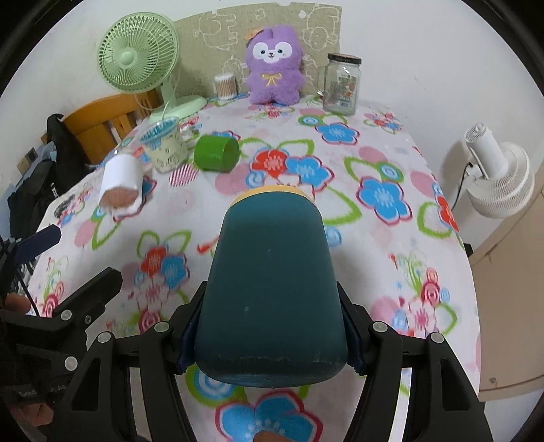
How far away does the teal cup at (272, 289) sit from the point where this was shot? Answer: approximately 0.080 m
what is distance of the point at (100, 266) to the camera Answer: approximately 0.208 m
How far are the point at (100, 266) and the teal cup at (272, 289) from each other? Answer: approximately 0.263 m
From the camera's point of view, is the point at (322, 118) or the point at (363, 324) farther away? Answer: the point at (322, 118)
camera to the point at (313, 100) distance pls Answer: approximately 0.460 m
